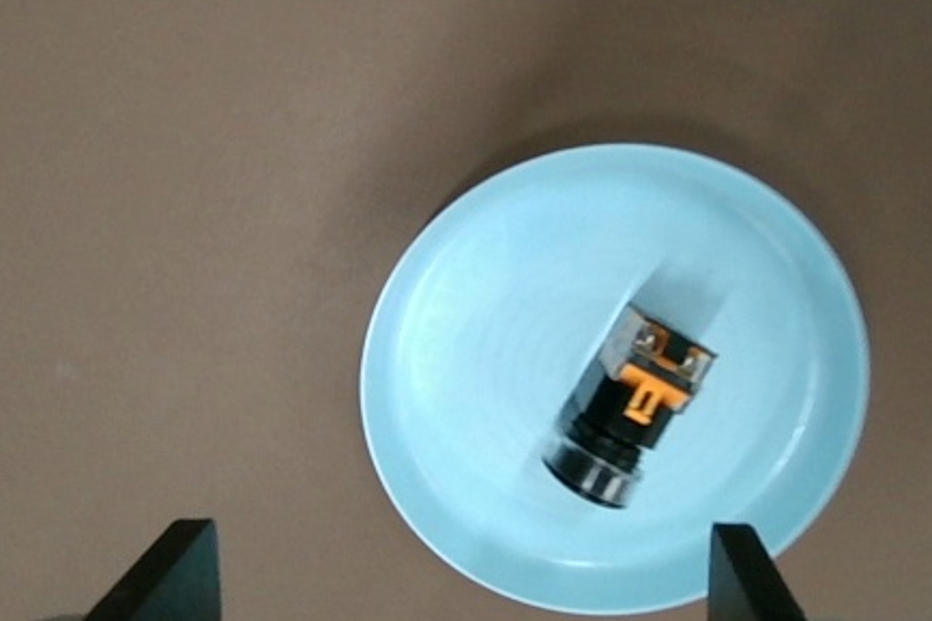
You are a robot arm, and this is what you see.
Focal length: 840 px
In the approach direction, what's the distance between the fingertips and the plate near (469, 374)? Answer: 150 mm or so.
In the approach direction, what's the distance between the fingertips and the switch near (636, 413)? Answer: 119 mm or so.
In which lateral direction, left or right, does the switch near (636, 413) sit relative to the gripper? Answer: I'm going with right.
